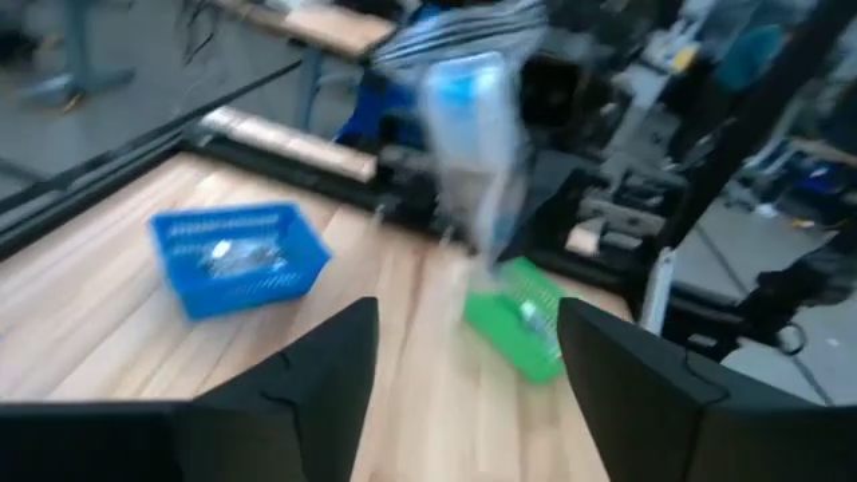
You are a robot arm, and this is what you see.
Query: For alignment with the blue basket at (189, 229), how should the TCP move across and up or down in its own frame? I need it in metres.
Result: 0.271m left, then 0.087m down
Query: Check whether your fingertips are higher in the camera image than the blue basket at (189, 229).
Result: no
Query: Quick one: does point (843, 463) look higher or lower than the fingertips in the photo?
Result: lower
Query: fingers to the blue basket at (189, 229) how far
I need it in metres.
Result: 0.445m
